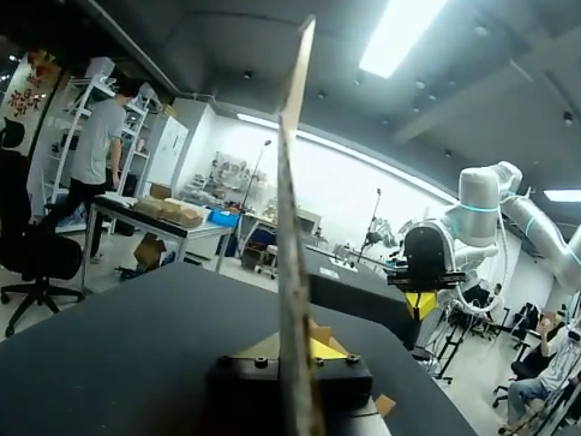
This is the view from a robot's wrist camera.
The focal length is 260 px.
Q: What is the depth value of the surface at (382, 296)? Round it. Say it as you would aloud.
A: one hundred eighteen centimetres
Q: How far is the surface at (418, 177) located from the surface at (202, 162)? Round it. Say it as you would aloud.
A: four hundred thirty centimetres
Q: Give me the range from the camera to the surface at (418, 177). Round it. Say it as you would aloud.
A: four hundred fifty-one centimetres
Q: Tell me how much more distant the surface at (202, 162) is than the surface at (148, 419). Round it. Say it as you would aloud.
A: four hundred sixty-five centimetres
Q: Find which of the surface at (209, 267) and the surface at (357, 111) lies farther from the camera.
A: the surface at (357, 111)
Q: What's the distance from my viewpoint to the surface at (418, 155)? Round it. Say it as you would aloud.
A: four hundred forty-five centimetres
